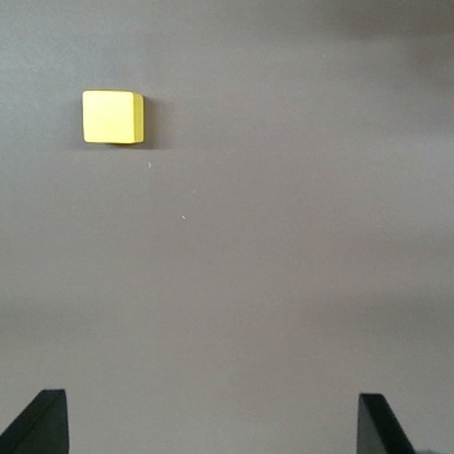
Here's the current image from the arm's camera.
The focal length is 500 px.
Question: the block relative to the jaws, all three axes please
(Unit: centimetres) Use a full sentence.
Answer: For the tool tip to get to the block, move it 11.8 centimeters to the left, 12.9 centimeters up and 32.7 centimeters forward.

